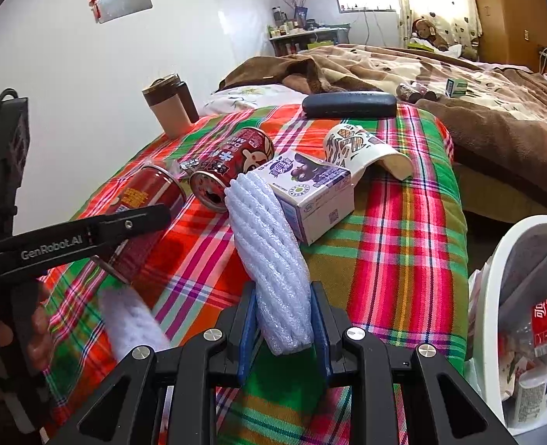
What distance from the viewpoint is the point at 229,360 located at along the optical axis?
69 millimetres

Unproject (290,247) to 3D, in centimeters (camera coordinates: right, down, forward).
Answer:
(0.8, 1.2, 11.9)

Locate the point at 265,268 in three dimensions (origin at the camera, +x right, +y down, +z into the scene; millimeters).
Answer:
(-4, 22, 111)

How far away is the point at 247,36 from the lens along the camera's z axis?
1.64m

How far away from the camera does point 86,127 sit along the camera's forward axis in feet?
2.78

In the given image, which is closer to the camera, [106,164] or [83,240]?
[83,240]

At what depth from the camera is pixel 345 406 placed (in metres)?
0.09

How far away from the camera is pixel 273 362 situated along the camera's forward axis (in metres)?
0.12

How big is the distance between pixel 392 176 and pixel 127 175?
424 millimetres

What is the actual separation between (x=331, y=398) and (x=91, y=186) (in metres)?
1.32

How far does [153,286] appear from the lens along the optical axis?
0.18 meters

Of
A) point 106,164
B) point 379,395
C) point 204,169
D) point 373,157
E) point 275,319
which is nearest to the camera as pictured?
point 379,395

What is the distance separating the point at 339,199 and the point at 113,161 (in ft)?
4.24

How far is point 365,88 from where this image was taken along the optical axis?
0.57 metres

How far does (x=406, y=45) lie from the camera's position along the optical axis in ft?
5.19

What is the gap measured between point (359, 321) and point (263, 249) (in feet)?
0.22

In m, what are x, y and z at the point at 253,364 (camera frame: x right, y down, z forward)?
(-0.012, 0.079, 0.118)

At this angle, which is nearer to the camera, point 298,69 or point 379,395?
point 379,395

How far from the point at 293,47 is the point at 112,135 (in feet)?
6.47

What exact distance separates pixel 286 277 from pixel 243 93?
780mm

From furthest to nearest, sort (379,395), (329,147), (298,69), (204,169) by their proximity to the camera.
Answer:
1. (298,69)
2. (329,147)
3. (204,169)
4. (379,395)

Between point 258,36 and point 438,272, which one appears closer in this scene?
point 438,272

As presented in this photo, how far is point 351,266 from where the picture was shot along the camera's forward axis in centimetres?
14.7
